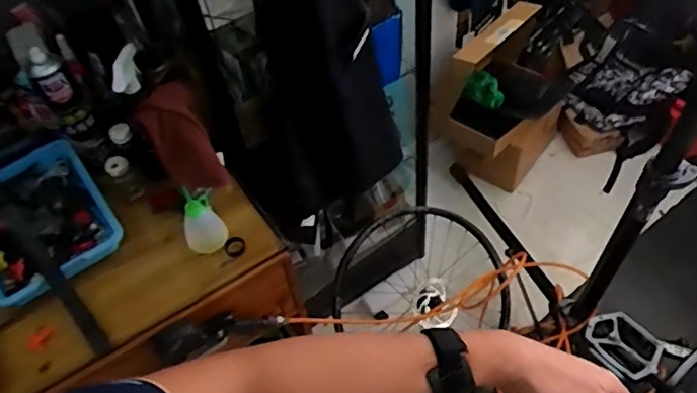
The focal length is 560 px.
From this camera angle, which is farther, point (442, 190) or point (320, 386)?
point (442, 190)

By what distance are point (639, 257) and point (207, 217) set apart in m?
1.714

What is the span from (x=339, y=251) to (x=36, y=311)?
32.67 inches

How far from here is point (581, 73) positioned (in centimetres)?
230.3

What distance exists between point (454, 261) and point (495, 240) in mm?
670

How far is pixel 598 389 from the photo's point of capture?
45.7 centimetres

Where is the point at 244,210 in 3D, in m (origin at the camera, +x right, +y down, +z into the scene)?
(-0.185, 0.024, 1.003)

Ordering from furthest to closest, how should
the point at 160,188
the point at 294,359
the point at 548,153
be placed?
the point at 548,153 → the point at 160,188 → the point at 294,359

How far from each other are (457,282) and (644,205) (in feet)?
2.205

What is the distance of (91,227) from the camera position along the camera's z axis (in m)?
0.954

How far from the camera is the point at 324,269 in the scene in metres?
1.572

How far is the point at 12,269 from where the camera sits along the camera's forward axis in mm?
925

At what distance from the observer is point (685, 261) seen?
2019 millimetres

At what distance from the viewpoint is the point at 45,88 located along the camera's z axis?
0.912 meters

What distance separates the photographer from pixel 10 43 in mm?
1037

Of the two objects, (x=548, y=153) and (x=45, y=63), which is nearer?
(x=45, y=63)

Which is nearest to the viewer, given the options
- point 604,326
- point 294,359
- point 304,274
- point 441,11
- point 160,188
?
point 294,359

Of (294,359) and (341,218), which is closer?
(294,359)

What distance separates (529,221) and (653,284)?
0.509 m

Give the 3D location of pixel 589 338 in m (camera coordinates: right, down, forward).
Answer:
(0.324, 0.192, 0.761)

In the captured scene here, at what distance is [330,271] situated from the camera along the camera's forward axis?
158.0cm

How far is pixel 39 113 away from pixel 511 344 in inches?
38.82

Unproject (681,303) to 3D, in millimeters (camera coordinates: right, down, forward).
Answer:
(1182, 380, 2005)
